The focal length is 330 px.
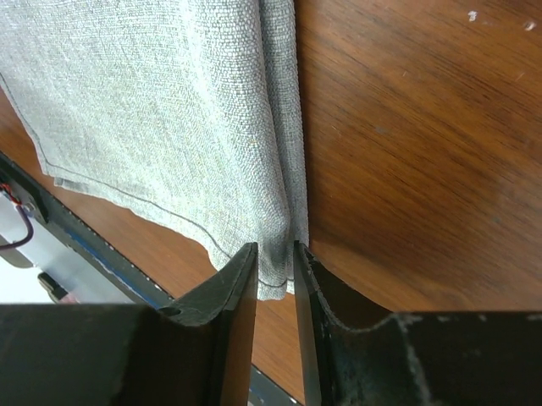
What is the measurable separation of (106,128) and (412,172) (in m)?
0.175

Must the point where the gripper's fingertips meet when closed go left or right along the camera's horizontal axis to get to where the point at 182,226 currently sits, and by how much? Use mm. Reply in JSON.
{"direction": "left", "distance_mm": 61}

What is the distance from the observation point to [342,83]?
103mm

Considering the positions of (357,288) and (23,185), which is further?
(23,185)

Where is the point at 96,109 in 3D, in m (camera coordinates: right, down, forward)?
(-0.105, -0.057, 0.191)

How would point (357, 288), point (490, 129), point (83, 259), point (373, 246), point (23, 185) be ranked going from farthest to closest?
point (83, 259), point (23, 185), point (357, 288), point (373, 246), point (490, 129)

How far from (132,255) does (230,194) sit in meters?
0.219

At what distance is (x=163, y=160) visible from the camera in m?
0.183

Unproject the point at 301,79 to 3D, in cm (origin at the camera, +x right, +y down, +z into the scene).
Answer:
(0.8, -4.3, 11.0)

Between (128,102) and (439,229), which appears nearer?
(439,229)

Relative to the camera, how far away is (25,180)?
1.274ft

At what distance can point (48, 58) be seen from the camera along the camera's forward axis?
187 millimetres

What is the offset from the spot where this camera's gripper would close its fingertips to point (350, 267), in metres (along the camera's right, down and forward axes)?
(0.035, 0.010, 0.006)

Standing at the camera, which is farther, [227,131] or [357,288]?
[357,288]

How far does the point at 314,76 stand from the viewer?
107 millimetres

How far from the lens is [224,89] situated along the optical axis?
11.4 centimetres

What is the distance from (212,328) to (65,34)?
17.6 cm

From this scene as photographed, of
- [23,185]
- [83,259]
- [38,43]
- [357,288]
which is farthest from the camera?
[83,259]

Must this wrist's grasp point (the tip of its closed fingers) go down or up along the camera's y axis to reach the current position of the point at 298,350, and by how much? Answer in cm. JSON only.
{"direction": "down", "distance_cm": 8.9}

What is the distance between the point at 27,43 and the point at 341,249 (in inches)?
8.26

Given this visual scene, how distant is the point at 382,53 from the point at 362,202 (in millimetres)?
55

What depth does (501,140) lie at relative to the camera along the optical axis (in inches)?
3.47

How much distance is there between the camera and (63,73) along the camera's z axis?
0.613 ft

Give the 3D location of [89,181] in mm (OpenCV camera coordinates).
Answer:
(-148, -21, 260)

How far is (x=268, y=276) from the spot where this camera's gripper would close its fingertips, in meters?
0.025

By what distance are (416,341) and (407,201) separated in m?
0.091

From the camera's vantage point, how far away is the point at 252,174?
13.1cm
